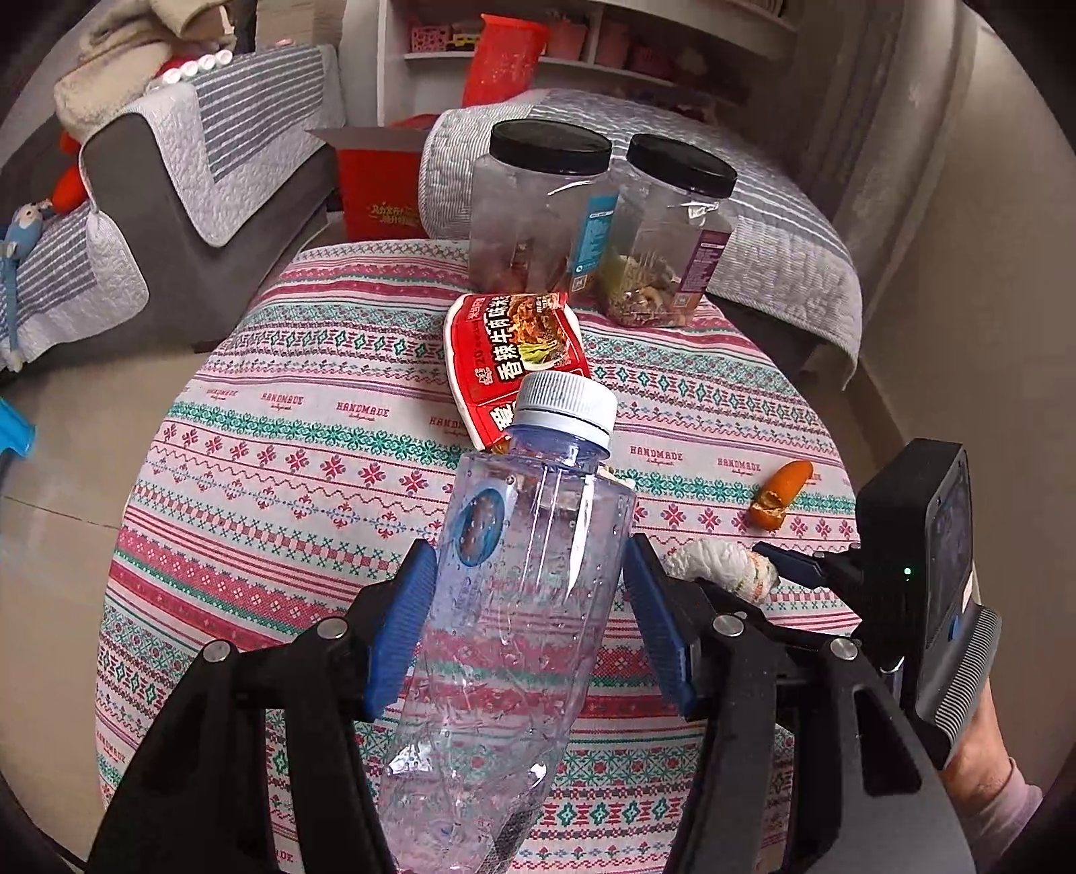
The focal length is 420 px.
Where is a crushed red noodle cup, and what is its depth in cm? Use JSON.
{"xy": [498, 338], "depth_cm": 26.2}
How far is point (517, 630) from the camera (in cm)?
9.9
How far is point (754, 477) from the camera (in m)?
0.29
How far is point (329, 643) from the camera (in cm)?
7.0
